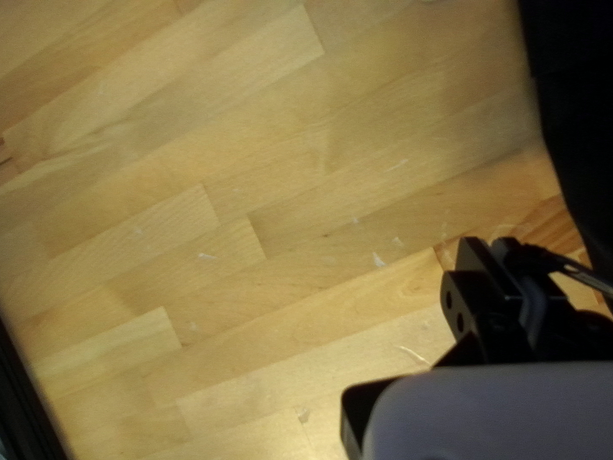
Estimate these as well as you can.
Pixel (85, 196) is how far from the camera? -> 27 cm
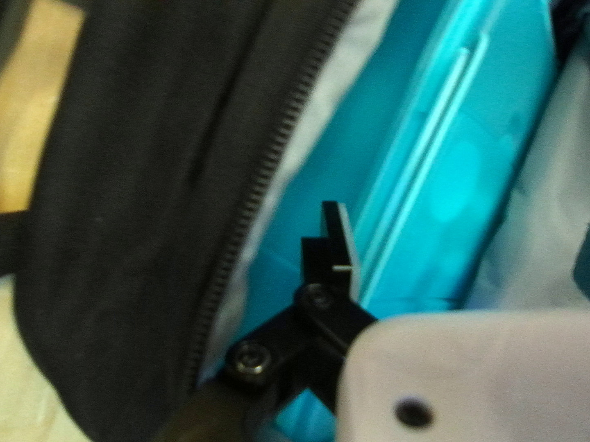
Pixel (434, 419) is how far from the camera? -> 7 cm
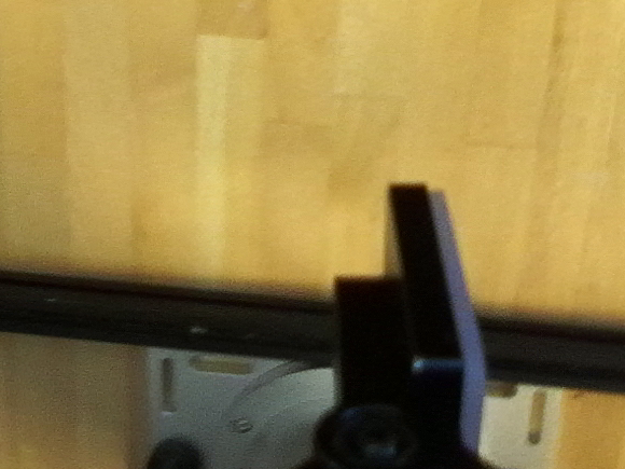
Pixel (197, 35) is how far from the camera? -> 45 cm
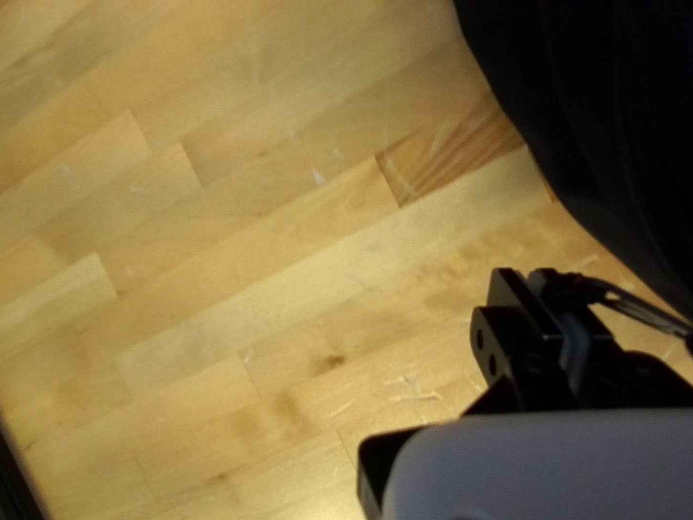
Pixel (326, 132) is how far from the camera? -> 24 cm
